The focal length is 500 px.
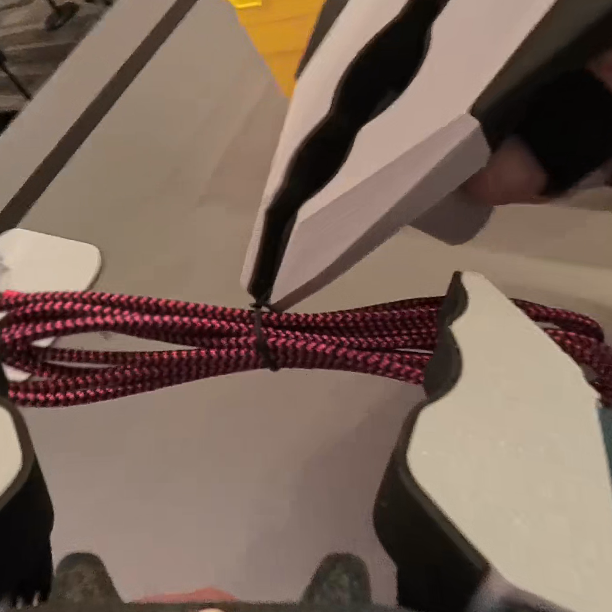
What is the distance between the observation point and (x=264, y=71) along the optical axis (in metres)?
0.456

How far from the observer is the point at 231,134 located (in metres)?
0.422

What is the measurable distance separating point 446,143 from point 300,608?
0.096 metres

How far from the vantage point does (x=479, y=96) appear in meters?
0.112

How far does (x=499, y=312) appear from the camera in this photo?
0.366 ft

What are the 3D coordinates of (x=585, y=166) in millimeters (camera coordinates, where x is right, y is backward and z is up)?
(69, -142, 36)

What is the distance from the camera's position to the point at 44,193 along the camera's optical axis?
0.474m

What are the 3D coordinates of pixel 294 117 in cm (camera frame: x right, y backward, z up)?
(-0.5, -14.0, 5.3)

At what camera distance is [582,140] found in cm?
13.7

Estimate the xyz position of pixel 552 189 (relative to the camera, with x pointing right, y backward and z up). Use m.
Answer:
(0.062, -0.146, 0.031)

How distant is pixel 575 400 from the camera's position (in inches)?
3.61

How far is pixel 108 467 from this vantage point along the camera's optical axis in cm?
28.6

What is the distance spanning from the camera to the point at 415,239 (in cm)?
30.9
